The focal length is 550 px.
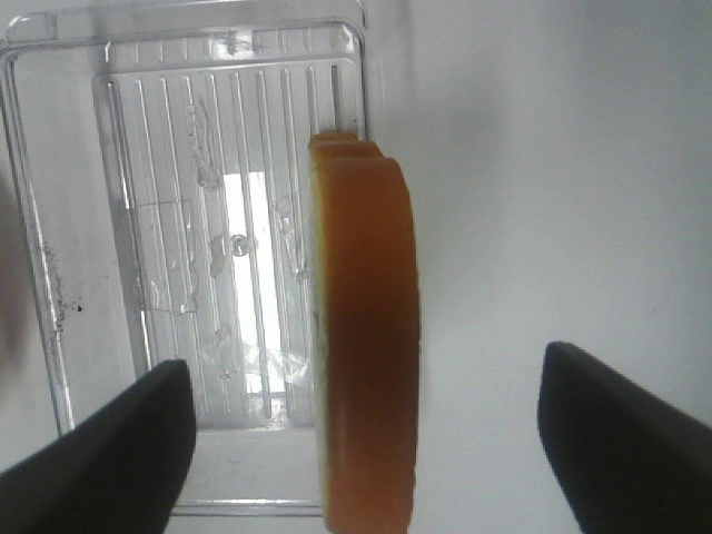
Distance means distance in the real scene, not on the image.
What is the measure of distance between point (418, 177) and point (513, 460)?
140mm

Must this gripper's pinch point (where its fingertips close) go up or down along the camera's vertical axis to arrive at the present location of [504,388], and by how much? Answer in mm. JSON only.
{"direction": "down", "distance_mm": 34}

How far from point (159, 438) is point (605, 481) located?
0.077 metres

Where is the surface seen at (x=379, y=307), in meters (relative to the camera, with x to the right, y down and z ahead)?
(0.004, 0.011, 0.105)

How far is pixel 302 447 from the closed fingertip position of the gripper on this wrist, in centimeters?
16.8

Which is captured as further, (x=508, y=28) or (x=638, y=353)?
(x=638, y=353)

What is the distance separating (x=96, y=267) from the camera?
0.263m

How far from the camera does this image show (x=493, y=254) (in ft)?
0.800

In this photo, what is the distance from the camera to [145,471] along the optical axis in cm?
9.5

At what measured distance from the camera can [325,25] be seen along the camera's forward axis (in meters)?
0.230

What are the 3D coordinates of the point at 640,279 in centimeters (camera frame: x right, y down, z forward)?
(12.1, 1.4, 24.0)

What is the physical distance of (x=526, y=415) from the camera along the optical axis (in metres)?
0.258

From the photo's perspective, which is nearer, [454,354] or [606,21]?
[606,21]

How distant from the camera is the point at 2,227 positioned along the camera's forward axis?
0.262m

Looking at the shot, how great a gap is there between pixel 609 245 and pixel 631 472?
17.1 centimetres

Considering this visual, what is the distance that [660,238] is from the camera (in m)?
0.236

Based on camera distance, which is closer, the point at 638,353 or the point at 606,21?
the point at 606,21

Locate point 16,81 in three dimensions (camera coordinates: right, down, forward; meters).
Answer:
(-0.150, -0.073, 0.247)

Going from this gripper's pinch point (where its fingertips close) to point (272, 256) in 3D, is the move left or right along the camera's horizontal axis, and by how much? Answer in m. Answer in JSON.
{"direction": "left", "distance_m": 0.039}

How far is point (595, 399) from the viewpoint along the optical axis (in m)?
0.095

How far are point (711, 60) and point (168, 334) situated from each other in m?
0.260

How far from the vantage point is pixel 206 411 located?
0.893 feet

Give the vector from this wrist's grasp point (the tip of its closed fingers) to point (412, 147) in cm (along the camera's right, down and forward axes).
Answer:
(2.4, -7.4, 11.7)

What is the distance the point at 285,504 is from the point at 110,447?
219mm

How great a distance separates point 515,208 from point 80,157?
19.4 cm
